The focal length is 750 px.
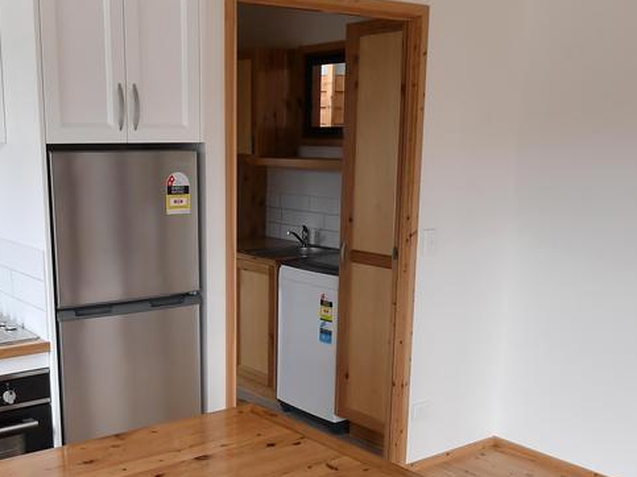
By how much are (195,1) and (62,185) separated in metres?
0.86

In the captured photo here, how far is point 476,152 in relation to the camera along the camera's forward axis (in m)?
3.81

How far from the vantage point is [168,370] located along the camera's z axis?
2.88 metres

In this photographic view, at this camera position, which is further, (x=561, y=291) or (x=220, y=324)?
(x=561, y=291)

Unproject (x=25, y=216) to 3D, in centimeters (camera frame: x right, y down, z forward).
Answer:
(-109, -8, 270)

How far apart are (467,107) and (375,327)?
120cm

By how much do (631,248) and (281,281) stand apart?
6.07 feet

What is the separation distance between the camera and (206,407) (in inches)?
119

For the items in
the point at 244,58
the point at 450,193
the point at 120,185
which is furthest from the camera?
the point at 244,58

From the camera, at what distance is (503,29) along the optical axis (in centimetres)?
381

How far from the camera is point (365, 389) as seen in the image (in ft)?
13.2

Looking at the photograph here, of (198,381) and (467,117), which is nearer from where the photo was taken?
(198,381)

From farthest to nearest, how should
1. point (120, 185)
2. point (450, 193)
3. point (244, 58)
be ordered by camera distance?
point (244, 58), point (450, 193), point (120, 185)

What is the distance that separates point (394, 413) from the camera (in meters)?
3.72

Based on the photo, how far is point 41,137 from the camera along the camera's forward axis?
2.49 meters

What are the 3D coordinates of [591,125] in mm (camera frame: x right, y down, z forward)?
(1277, -533, 3680)

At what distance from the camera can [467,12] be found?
365 cm

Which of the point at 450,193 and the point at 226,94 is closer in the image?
the point at 226,94

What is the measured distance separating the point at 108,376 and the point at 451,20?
2247mm

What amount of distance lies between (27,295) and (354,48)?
2.10m

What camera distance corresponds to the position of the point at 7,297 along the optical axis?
297cm

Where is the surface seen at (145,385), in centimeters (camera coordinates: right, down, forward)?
(-67, 57, 283)

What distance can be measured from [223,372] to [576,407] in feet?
6.18
